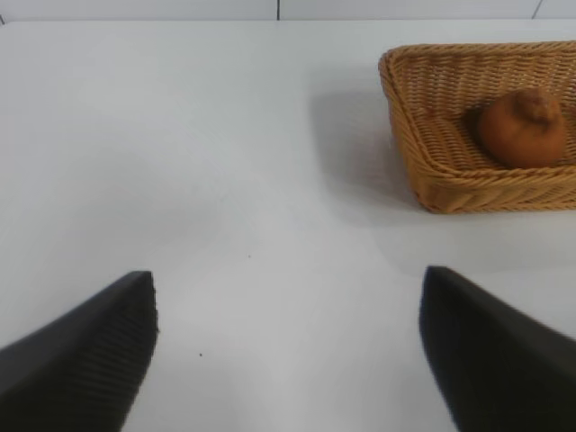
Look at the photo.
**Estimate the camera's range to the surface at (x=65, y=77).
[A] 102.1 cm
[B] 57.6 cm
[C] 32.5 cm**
B

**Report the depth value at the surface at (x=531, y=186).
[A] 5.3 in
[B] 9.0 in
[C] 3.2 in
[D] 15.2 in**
D

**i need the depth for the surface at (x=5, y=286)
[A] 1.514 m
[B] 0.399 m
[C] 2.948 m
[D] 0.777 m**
B

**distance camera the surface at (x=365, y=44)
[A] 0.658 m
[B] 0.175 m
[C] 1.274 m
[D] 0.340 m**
A

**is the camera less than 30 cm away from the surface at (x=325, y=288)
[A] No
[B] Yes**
A

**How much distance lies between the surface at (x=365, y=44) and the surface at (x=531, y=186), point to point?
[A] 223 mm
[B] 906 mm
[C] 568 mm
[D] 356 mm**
D

